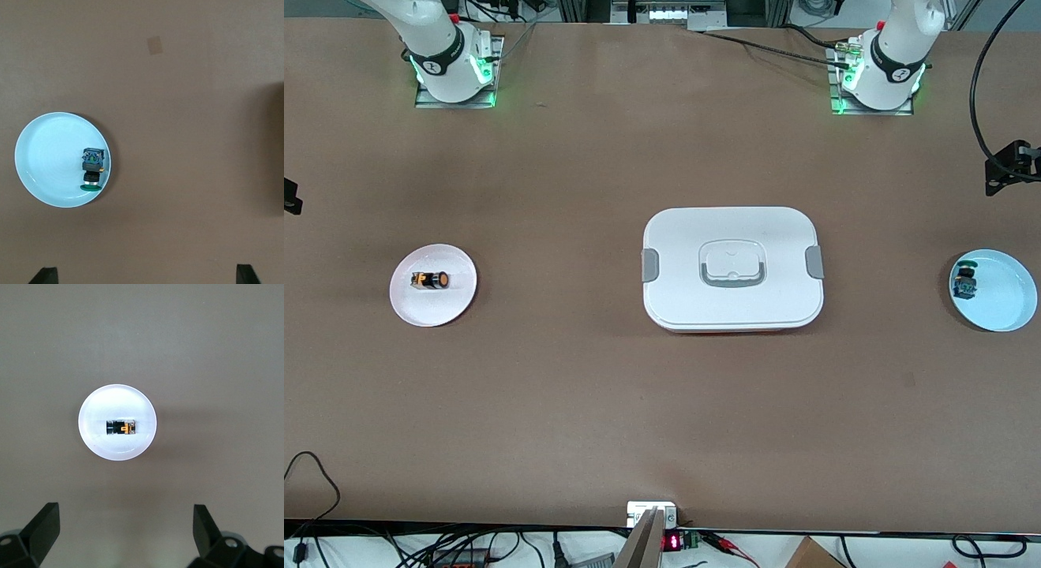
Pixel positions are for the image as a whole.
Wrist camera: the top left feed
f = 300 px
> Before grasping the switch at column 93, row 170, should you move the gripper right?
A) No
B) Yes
A)
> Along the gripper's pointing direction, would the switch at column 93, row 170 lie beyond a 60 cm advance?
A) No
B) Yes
A)
